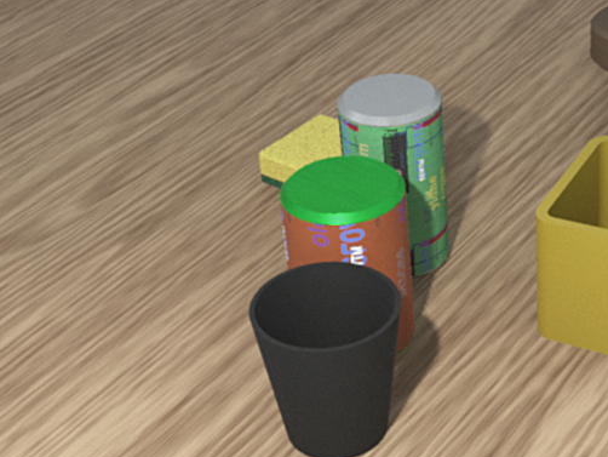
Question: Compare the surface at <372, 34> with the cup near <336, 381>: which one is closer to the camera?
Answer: cup near <336, 381>

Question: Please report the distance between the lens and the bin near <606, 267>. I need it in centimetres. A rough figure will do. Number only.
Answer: 83

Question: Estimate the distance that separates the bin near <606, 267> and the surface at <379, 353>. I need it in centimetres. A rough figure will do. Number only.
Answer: 15

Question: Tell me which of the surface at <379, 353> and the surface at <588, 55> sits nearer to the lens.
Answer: surface at <379, 353>

